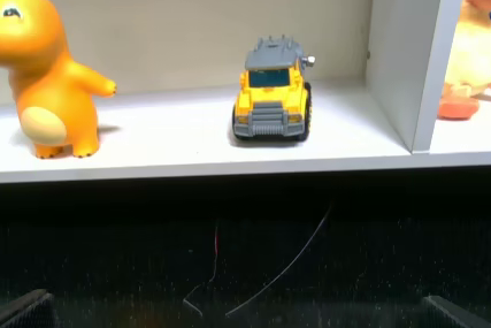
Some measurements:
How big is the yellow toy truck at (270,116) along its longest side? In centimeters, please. About 8.1 centimeters.
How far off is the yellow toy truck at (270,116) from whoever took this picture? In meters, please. About 0.287 meters.
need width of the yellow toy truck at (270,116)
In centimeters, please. About 5.7 centimeters.
